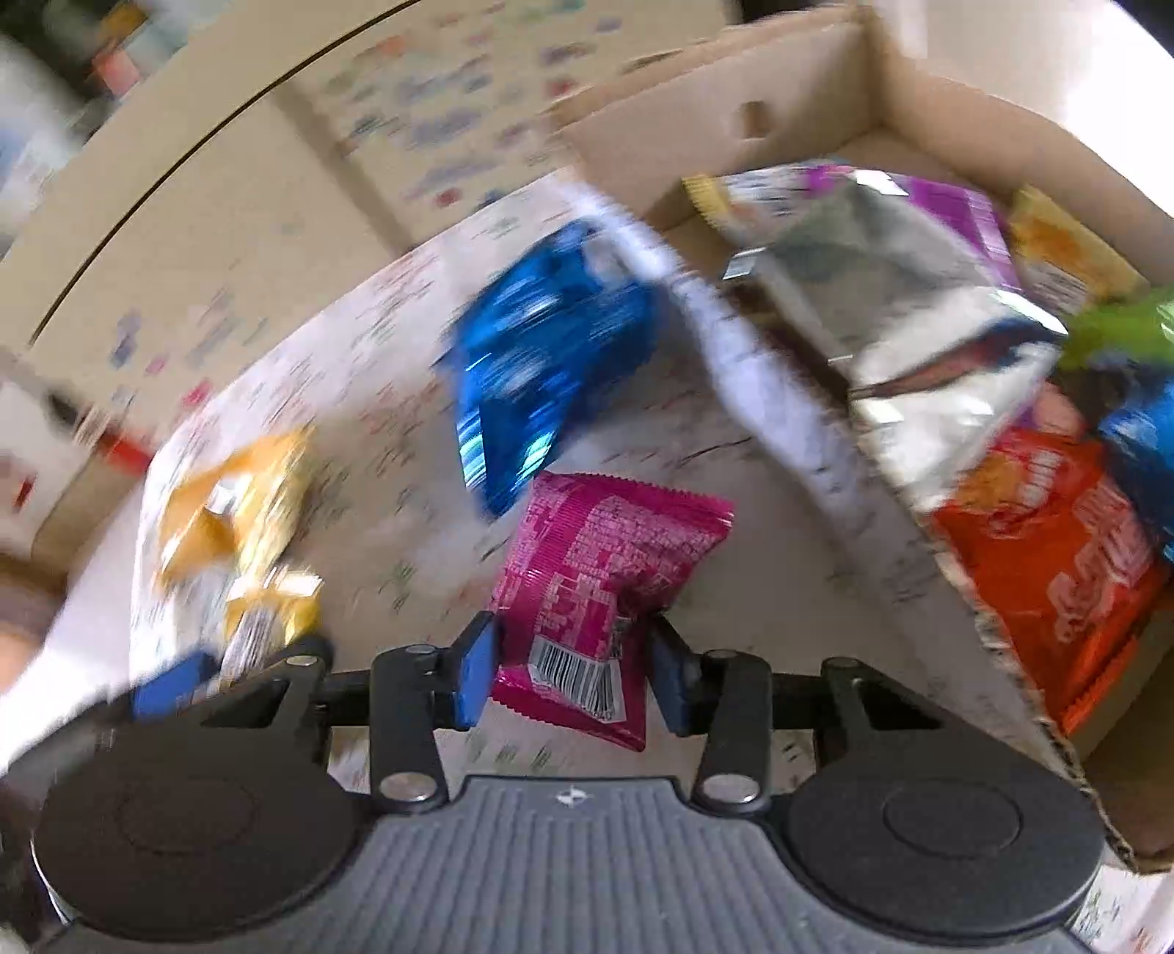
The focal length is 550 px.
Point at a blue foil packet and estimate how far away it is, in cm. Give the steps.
Location: (564, 323)
Endpoints: (458, 440), (622, 262)
Apparent size = sqrt((622 - 458)^2 + (440 - 262)^2) = 242 px
Real size ≈ 7.7 cm
Depth = focal length * real size / apparent size = 550 * 7.7 / 242 = 17.5 cm
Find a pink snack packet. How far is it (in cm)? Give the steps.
Location: (605, 551)
Endpoints: (552, 723), (639, 483)
Apparent size = sqrt((639 - 552)^2 + (723 - 483)^2) = 255 px
Real size ≈ 6.5 cm
Depth = focal length * real size / apparent size = 550 * 6.5 / 255 = 14.0 cm
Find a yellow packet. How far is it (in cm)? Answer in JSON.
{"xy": [238, 511], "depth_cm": 19.8}
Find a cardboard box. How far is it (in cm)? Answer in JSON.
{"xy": [808, 84], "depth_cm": 18.2}
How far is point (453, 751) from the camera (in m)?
0.170
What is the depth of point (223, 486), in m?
0.201
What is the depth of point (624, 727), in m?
0.123
